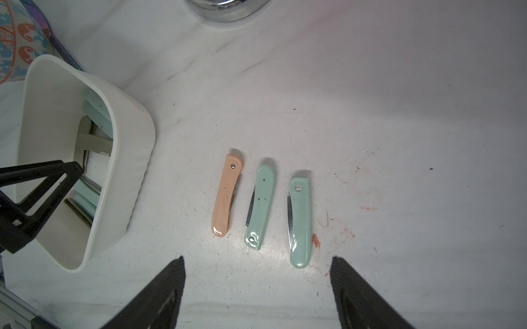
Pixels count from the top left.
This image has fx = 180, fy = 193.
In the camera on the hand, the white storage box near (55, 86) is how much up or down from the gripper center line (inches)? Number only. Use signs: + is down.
-2.6
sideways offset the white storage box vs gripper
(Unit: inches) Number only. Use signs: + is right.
-10.6
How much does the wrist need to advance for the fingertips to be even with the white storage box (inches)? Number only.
7.9
